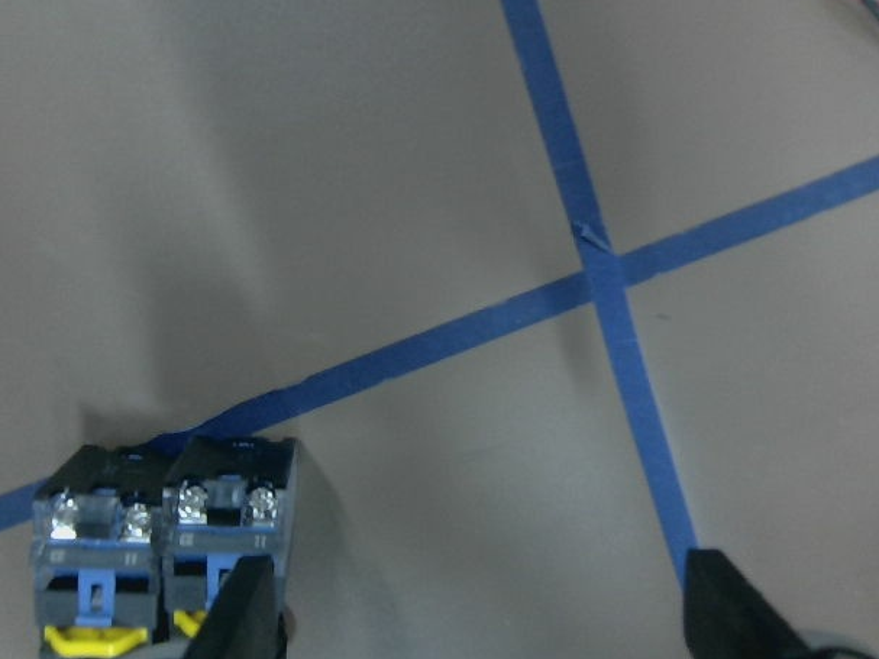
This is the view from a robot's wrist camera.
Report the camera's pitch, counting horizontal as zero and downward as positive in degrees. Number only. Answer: 77
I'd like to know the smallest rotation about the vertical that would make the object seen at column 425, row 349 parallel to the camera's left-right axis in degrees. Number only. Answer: 20
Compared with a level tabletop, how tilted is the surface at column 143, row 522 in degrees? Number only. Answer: 18
